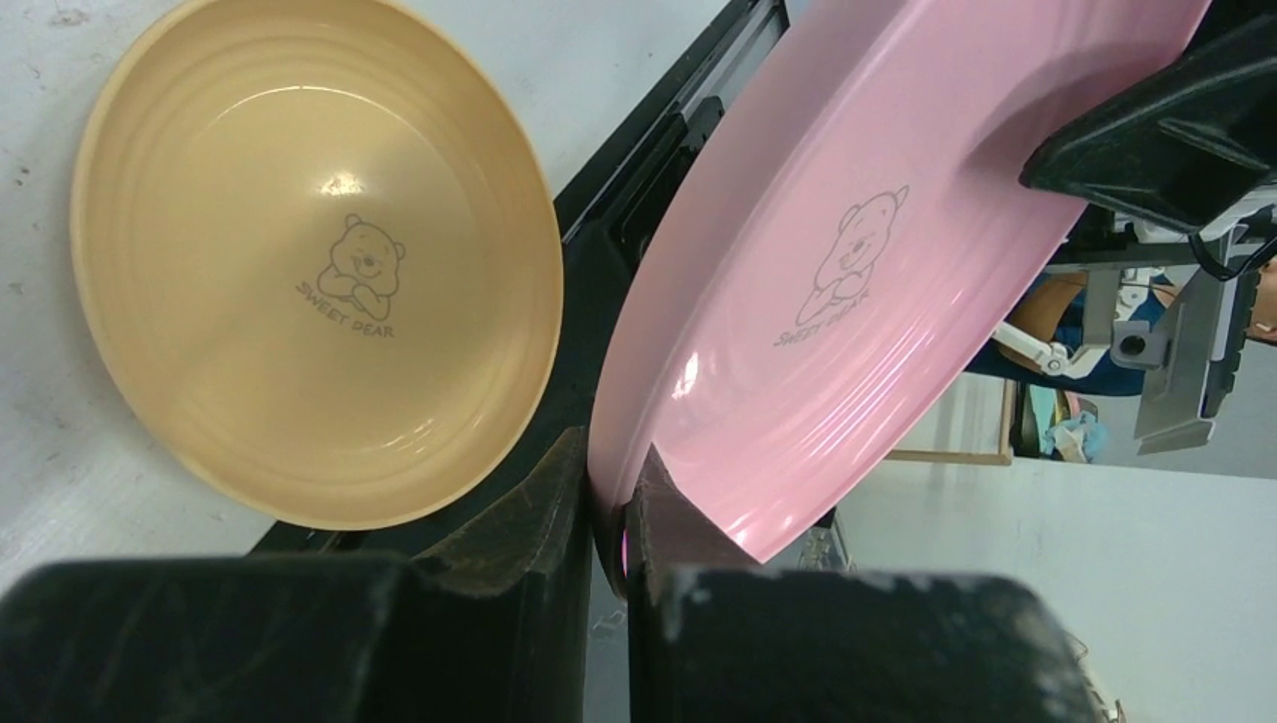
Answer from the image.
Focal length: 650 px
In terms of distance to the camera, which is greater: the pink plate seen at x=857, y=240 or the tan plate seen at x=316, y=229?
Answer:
tan plate
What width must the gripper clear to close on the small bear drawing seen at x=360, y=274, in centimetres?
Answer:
3.0
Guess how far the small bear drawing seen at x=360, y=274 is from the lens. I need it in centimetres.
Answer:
26.0
